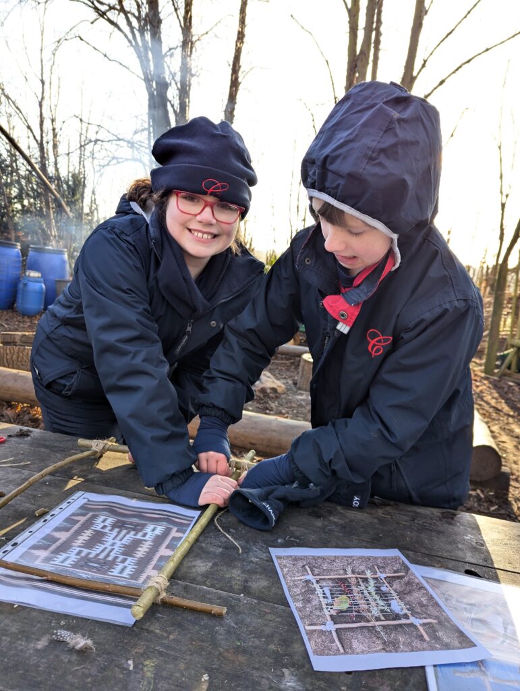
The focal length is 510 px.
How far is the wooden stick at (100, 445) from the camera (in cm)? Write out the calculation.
Edges: (77, 442), (128, 449)
True size ~ 17.5 cm
Apparent size = sqrt((128 - 77)**2 + (449 - 442)**2) = 51 px
Distance from the camera = focal length * true size / apparent size = 510 * 17.5 / 51 = 175.0 cm
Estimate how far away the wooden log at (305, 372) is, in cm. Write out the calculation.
Edges: (308, 352), (302, 391)
True size ~ 39.7 cm
Apparent size = sqrt((308 - 302)**2 + (391 - 352)**2) = 39 px
Distance from the camera = focal length * true size / apparent size = 510 * 39.7 / 39 = 519.2 cm
